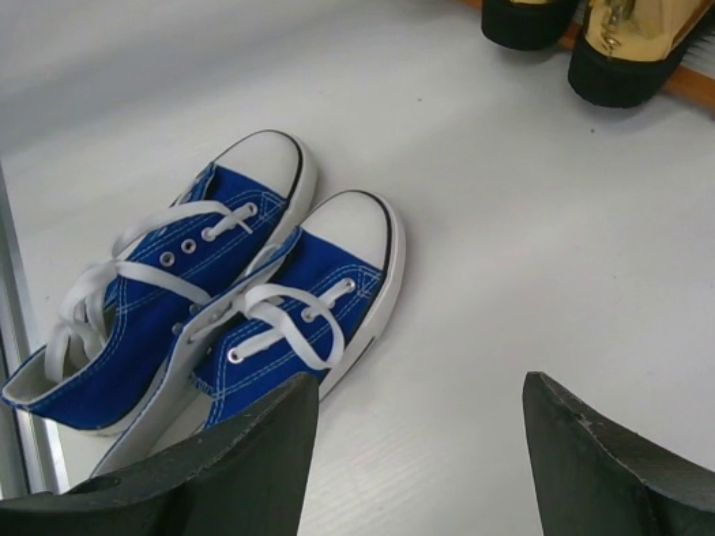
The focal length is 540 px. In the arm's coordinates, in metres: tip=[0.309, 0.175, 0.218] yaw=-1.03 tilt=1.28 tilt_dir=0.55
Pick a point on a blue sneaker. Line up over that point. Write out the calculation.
Blue sneaker: at (89, 380)
Where the gripper would land: (433, 476)
Error right in the image ≈ -0.197 m
Error up in the image ≈ 0.045 m
Image right, in the arm's axes = (cos(yaw), sin(yaw)) = (cos(-1.03), sin(-1.03)) = (0.515, -0.857)
Image up, in the arm's axes = (-sin(yaw), cos(yaw)) = (0.857, 0.515)
Move = error right · image right + error up · image up = -0.197 · (0.515, -0.857) + 0.045 · (0.857, 0.515) = (-0.063, 0.192) m
New position = tip + move = (0.309, 0.175) + (-0.063, 0.192) = (0.246, 0.367) m
Distance to move = √((-0.063)² + 0.192²) = 0.202 m
Lined up before the move (within 0.02 m)? 0.202 ≥ 0.02, so no
